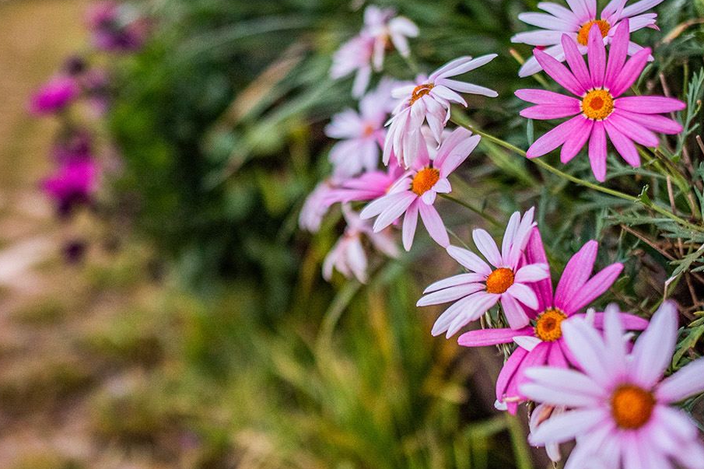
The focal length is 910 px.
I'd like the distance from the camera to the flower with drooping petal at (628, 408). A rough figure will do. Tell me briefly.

Somewhere near 25 cm.

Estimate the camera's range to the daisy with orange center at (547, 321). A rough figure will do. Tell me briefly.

28 cm.

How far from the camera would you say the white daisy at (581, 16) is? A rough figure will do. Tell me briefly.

Maybe 30 cm.

